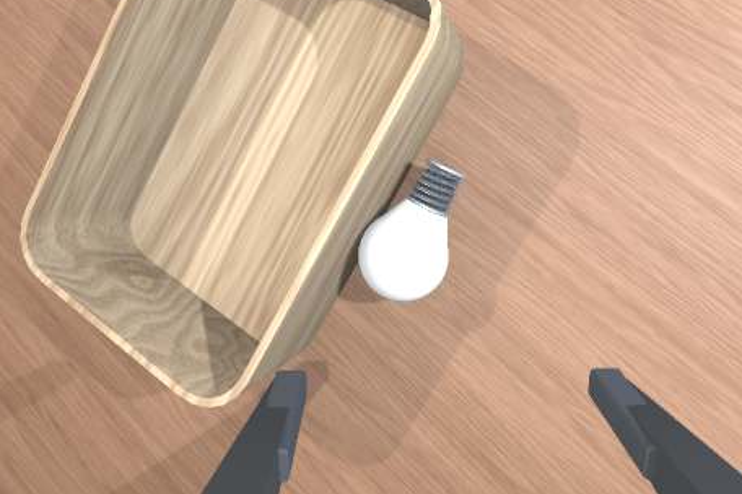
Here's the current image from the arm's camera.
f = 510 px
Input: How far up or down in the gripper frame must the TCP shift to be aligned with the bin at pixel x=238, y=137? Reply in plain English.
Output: Nudge it 5.0 cm up.
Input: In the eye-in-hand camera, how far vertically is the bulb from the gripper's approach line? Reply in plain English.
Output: You need 0.7 cm up.
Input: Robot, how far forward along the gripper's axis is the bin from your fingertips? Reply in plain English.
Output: That'd be 21.4 cm.
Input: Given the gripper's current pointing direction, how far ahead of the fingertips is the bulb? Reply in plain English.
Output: 12.0 cm more.
